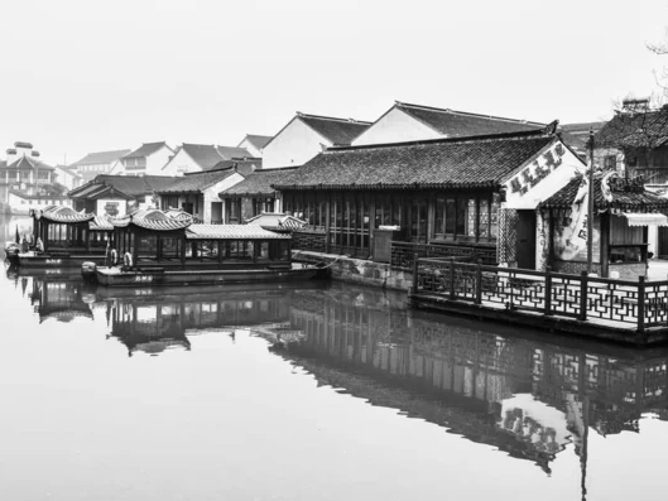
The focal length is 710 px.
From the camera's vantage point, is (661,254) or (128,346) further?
(661,254)

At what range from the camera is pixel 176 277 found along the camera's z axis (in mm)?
21237

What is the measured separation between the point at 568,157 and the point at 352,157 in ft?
30.3

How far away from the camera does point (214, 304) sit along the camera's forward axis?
18.1 metres

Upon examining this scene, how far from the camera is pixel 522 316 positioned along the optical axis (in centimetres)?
1428

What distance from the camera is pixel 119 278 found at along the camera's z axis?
20651 mm

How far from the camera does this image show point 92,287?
21254 mm

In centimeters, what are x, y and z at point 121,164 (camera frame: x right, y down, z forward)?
(-2376, -962, 8039)

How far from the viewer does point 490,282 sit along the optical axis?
55.0ft

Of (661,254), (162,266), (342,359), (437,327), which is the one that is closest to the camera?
(342,359)

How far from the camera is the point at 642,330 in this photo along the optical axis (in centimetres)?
1213

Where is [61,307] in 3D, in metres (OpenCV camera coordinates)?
(-6.63, 1.38, 17.49)

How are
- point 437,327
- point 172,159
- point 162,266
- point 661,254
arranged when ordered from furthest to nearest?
point 172,159
point 661,254
point 162,266
point 437,327

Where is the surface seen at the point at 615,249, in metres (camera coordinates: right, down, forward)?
(6.91, -0.03, 17.28)

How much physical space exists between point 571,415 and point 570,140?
31.2 metres

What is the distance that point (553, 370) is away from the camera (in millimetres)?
11133

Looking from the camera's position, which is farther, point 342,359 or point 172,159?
point 172,159

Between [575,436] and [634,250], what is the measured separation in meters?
10.9

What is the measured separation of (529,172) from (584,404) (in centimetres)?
1047

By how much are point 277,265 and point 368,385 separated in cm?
1328

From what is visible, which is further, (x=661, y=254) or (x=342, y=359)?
(x=661, y=254)

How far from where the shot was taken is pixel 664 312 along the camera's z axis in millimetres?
12671

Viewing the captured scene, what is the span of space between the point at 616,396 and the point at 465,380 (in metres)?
2.15
